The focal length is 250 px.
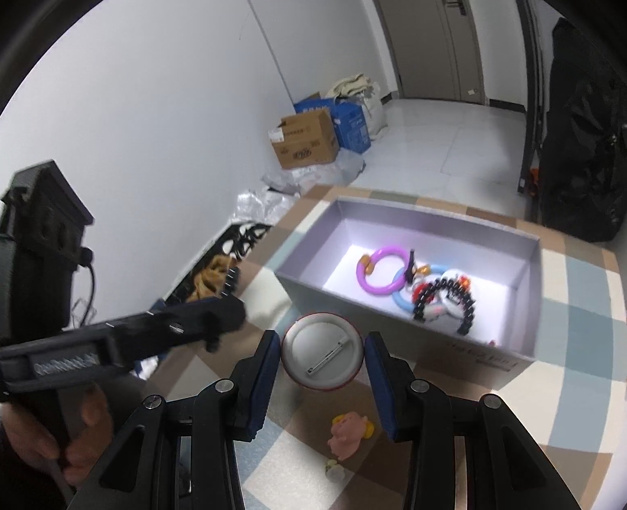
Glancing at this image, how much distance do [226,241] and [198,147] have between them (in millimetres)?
429

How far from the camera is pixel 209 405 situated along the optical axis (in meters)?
0.060

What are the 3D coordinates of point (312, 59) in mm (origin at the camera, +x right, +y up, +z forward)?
(-22, 1196, 1189)

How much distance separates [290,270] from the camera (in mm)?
198

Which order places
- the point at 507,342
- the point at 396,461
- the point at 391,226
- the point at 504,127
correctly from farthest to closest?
1. the point at 504,127
2. the point at 391,226
3. the point at 507,342
4. the point at 396,461

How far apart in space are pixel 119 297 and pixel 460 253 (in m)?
1.047

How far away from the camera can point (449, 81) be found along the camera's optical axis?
1.612m

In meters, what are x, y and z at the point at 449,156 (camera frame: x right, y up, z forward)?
(0.702, 0.527, 1.097)

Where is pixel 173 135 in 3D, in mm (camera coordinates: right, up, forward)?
(-543, 469, 779)

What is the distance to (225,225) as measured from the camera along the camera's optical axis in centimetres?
108.7

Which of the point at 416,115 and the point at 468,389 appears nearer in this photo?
the point at 468,389

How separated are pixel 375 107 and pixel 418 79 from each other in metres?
1.089

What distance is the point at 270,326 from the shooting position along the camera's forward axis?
0.751ft

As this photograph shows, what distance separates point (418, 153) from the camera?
1.192m

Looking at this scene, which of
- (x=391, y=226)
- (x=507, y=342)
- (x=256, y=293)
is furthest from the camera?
(x=256, y=293)

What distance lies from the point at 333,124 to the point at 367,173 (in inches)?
11.99

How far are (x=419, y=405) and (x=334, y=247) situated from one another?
18.8 cm

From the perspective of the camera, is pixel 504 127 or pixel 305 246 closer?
pixel 305 246

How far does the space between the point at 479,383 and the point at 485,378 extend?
1.4cm

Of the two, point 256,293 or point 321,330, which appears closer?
point 321,330

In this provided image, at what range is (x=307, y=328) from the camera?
0.125 meters

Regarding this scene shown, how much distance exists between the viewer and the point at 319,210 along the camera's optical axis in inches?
13.06

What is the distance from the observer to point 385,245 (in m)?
0.235
